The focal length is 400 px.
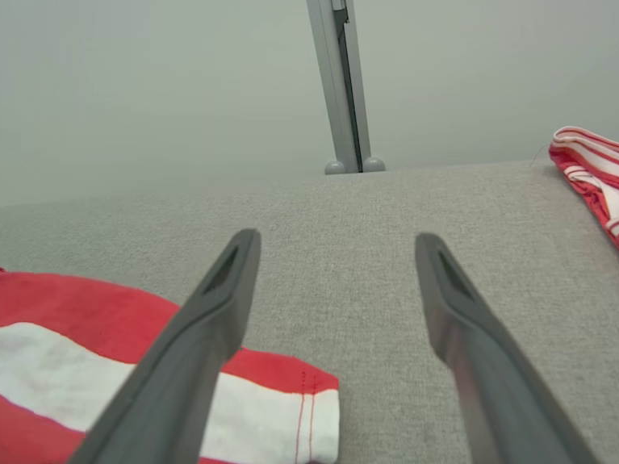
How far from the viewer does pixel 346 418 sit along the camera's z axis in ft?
0.627

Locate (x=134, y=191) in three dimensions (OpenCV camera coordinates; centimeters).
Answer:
(-37.1, -8.8, 86.4)

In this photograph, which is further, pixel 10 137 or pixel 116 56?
pixel 10 137

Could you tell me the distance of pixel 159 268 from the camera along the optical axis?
0.323 metres

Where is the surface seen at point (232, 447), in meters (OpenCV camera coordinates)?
(-0.033, 0.091, 0.173)

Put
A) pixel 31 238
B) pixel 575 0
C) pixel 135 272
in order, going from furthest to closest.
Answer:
1. pixel 575 0
2. pixel 31 238
3. pixel 135 272

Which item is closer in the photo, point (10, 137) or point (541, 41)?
point (541, 41)

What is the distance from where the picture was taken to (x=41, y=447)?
0.591 ft

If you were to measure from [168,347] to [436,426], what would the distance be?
0.492 ft

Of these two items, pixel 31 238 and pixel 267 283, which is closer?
pixel 267 283

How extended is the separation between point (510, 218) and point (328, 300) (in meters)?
0.156

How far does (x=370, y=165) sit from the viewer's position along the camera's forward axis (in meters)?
0.707

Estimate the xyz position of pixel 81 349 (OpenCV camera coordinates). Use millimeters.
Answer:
(-120, 62, 217)

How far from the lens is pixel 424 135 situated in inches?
25.77

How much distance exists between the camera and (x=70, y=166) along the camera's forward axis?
2.825 ft

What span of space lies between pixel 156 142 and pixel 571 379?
0.769m

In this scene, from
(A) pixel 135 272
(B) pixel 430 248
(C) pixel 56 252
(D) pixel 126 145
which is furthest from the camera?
(D) pixel 126 145

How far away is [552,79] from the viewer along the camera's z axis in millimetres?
556

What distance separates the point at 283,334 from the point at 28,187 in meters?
0.940

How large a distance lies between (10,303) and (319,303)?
173 mm

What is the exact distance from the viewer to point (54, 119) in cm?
79.6

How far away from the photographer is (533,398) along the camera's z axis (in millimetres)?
61

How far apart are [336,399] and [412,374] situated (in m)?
0.047
